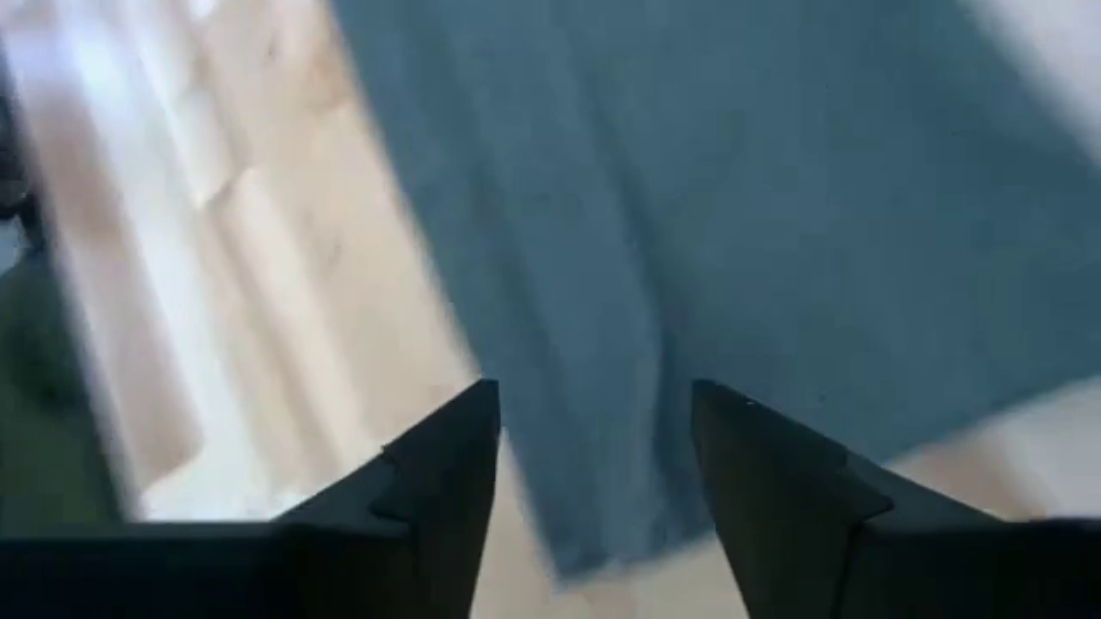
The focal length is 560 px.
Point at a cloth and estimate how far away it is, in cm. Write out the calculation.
Pixel: (754, 195)
Edges: (450, 296), (1012, 72)
Size in the image = √((1012 − 450)² + (296 − 72)²) = 605 px
Physical size ≈ 22.3 cm
Distance from the camera = focal length × physical size / size in the image = 560 × 22.3 / 605 = 20.6 cm
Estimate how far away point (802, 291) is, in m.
0.200
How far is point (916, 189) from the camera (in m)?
0.193
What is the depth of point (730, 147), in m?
0.217
